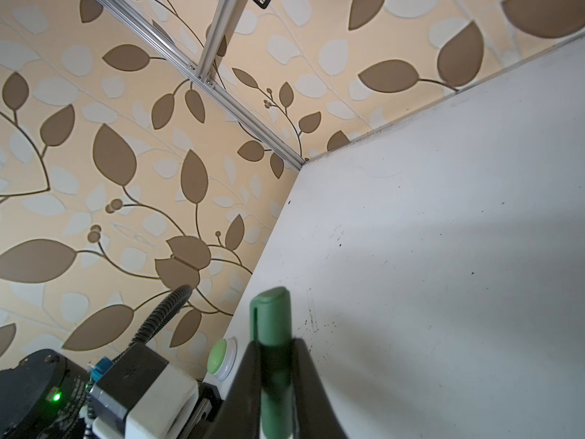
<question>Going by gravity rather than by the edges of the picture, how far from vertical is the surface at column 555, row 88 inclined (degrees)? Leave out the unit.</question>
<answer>90</answer>
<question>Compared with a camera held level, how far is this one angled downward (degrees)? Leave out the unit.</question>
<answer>25</answer>
